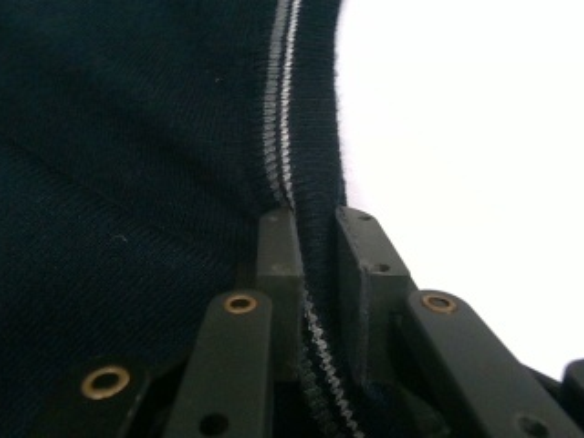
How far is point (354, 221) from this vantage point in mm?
99

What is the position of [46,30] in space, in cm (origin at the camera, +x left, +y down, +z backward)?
(8.3, -6.4, -13.0)

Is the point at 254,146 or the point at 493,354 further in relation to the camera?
the point at 254,146

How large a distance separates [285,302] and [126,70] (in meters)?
0.10

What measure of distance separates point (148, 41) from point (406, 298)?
12.1 cm

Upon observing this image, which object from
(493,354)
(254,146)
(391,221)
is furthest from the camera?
(391,221)

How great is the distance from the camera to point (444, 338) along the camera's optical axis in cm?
6.1

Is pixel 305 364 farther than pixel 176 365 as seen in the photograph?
Yes

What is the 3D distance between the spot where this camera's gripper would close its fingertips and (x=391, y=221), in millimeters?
40

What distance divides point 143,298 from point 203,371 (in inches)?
1.91

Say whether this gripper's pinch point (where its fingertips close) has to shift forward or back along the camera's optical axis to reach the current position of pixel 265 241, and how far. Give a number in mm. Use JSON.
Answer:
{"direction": "back", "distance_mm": 24}

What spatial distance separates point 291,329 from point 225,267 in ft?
0.11

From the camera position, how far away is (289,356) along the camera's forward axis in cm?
7.7

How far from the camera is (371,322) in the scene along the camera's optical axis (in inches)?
3.03

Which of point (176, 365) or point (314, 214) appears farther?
point (314, 214)

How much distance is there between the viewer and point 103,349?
9.4 cm

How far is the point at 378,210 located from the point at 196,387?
9.9 centimetres

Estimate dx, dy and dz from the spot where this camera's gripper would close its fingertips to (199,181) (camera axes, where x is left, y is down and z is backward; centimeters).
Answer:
(3.2, -1.9, -0.2)

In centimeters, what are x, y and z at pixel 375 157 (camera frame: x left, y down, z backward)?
(-3.0, -2.2, -14.7)

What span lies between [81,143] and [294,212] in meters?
0.07

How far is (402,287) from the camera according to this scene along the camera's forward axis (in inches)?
2.99

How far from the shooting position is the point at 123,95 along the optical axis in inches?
4.72

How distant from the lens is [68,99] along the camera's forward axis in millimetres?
122

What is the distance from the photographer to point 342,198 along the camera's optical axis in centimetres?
11.7

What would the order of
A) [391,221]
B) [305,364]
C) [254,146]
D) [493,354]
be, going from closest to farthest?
[493,354], [305,364], [254,146], [391,221]

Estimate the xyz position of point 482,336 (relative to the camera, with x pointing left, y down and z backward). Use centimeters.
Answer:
(-2.9, 1.8, -6.1)

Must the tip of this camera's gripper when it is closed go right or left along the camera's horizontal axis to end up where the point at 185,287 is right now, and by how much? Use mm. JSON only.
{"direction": "left", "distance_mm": 32}
